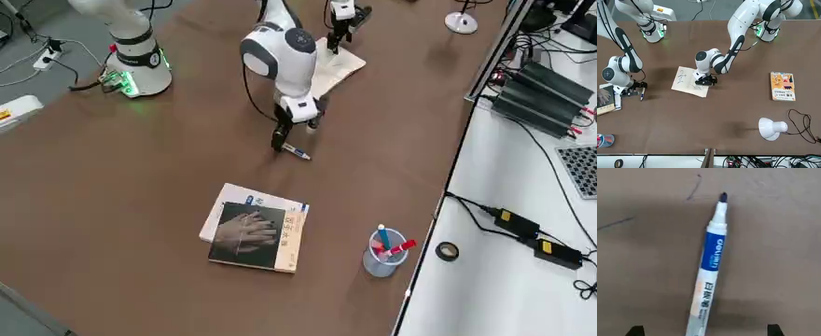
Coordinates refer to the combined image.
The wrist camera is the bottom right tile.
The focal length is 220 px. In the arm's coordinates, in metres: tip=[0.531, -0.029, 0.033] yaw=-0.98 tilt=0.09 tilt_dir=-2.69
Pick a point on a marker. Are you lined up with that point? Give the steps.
Marker: pixel (705, 278)
Going straight down, the gripper lands at: (709, 315)
Offset right in the picture ≈ -0.002 m
Offset up in the picture ≈ 0.031 m
Picture right, in the arm's axes = (cos(yaw), sin(yaw)) = (cos(-0.98), sin(-0.98)) = (0.557, -0.830)
Picture up, in the arm's axes = (-sin(yaw), cos(yaw)) = (0.830, 0.557)
Move = offset right × picture right + offset up × picture up = -0.002 × (0.557, -0.830) + 0.031 × (0.830, 0.557) = (0.025, 0.019) m
Goal = tip + move = (0.531, -0.029) + (0.025, 0.019) = (0.556, -0.010) m
Length of the move = √(0.025² + 0.019²) = 0.031 m
Lined up (within 0.02 m)? 0.031 ≥ 0.02, so no
